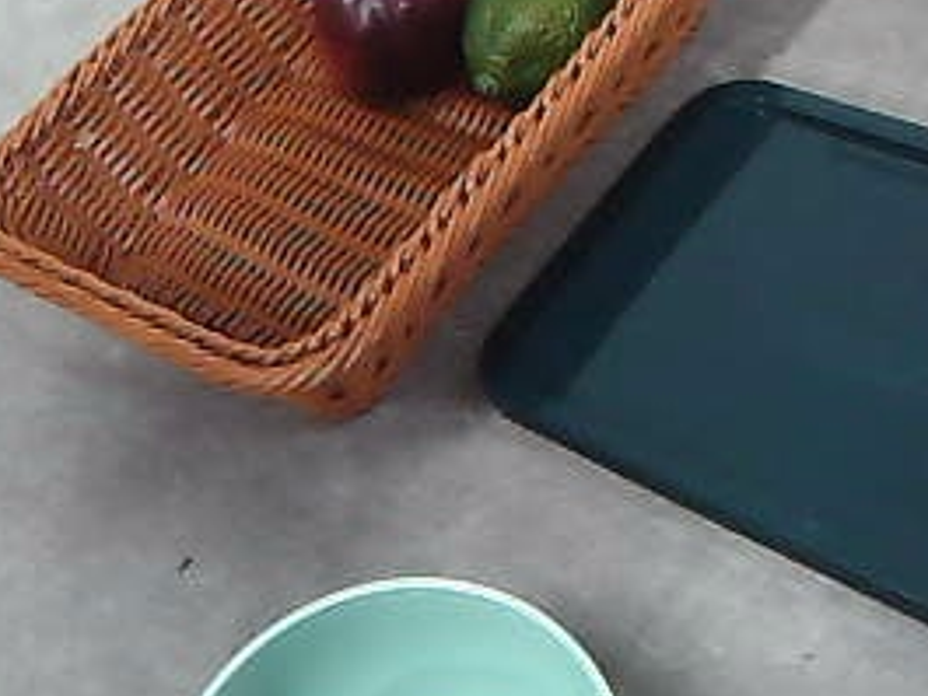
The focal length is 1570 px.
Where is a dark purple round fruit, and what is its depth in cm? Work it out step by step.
Position in the image: (386, 15)
Opposite edges: (313, 20), (464, 20)
Size in pixels = 464 − 313 = 151 px
Actual size ≈ 5.6 cm
Distance from the camera = focal length × actual size ÷ size in pixels = 1570 × 5.6 ÷ 151 = 58.2 cm
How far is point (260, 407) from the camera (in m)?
0.549
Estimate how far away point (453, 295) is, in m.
0.539
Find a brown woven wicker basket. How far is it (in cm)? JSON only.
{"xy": [222, 201], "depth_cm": 60.7}
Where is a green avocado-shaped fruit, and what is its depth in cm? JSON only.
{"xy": [551, 1], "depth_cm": 54.8}
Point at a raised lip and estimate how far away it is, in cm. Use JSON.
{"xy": [898, 596], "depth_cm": 43.2}
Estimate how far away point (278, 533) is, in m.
0.512
